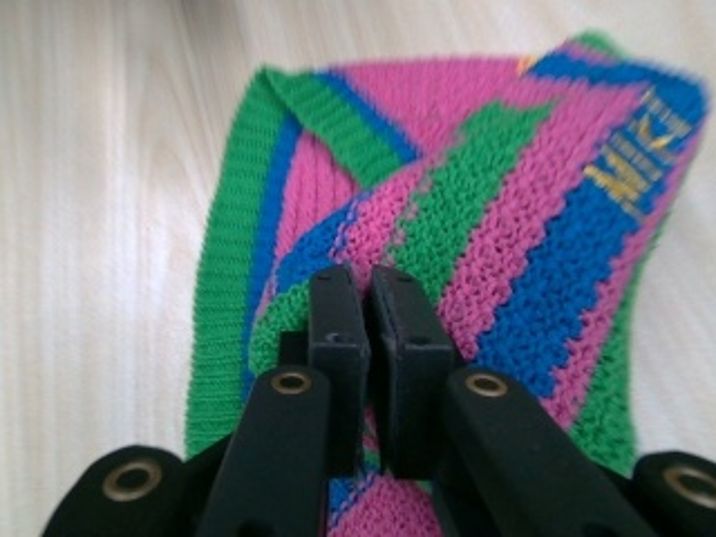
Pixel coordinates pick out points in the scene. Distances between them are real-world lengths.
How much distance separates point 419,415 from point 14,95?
8.29 inches

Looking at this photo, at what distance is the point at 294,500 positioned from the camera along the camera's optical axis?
0.155 ft

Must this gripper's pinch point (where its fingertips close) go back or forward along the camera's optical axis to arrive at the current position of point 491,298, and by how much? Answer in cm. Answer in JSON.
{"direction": "back", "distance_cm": 2.2}

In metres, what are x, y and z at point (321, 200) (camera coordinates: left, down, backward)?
(0.013, -0.023, -0.164)

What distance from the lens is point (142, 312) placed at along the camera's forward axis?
15.7 cm

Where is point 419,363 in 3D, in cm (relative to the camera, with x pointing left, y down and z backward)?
(-0.9, 1.4, -7.1)

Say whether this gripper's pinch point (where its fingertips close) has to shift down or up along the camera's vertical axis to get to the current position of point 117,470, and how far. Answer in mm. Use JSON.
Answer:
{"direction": "down", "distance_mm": 17}

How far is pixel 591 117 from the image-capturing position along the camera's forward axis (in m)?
0.101

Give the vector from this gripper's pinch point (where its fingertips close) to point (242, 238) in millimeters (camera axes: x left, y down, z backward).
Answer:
(37, -17, -49)

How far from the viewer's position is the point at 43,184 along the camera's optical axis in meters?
0.173

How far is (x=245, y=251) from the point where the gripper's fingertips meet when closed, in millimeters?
60

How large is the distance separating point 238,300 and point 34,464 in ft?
0.264

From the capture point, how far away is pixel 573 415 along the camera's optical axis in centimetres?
8.5

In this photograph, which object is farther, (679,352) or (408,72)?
(408,72)

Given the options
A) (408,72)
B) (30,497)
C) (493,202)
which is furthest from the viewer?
(408,72)

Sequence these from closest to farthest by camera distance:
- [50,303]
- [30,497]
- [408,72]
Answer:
[30,497] → [50,303] → [408,72]

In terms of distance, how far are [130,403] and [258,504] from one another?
120mm

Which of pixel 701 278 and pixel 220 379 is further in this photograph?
pixel 701 278

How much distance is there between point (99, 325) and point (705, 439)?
0.609 ft

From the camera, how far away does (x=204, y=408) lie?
13.3cm

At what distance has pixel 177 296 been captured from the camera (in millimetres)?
159

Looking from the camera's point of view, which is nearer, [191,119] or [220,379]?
[220,379]

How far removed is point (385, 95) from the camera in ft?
0.573

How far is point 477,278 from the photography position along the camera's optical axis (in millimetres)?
92

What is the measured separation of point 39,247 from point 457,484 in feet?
0.540

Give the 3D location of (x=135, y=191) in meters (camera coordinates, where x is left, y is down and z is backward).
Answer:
(0.082, -0.029, -0.172)
